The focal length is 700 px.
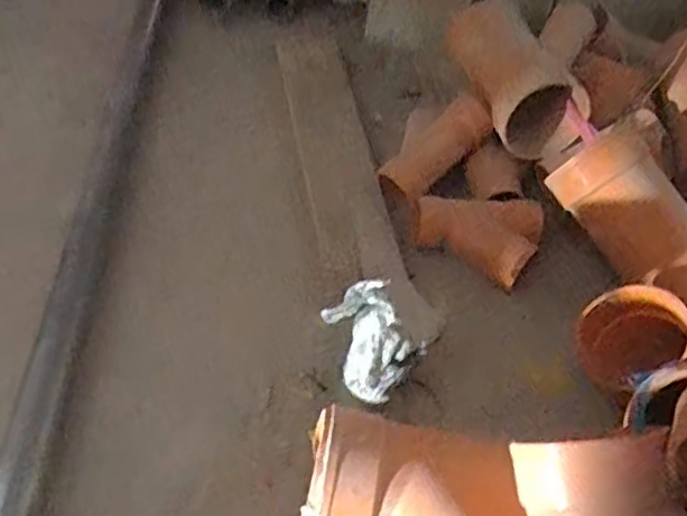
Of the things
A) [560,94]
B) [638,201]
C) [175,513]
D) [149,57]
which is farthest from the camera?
[149,57]

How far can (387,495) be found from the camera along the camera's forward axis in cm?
55.7

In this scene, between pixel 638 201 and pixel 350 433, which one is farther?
pixel 638 201

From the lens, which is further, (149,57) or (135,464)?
(149,57)

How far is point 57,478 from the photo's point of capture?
0.631 m

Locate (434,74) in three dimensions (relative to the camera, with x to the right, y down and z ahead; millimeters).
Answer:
(143, -289, 1105)

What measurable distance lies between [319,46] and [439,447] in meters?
0.851

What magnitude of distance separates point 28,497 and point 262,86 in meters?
0.593

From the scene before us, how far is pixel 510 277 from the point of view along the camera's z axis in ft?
2.687

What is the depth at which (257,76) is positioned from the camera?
3.192 feet

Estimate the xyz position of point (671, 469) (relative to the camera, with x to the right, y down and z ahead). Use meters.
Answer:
(0.218, 0.141, 0.466)

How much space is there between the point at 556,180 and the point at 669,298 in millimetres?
194

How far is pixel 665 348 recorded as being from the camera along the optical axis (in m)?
0.685

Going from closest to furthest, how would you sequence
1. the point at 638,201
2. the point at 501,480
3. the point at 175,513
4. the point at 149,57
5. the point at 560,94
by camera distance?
the point at 501,480 → the point at 175,513 → the point at 638,201 → the point at 560,94 → the point at 149,57

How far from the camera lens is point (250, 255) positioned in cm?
80.6

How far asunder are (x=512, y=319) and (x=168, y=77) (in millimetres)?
597

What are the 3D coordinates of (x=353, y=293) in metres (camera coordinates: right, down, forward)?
(0.009, 0.033, 0.656)

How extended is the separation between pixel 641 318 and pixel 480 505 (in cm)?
29.2

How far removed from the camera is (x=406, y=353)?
23.84 inches

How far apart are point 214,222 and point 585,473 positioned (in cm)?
50.0

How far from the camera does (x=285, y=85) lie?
96.9 centimetres

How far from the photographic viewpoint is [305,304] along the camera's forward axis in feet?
2.557

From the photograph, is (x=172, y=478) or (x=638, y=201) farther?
(x=638, y=201)
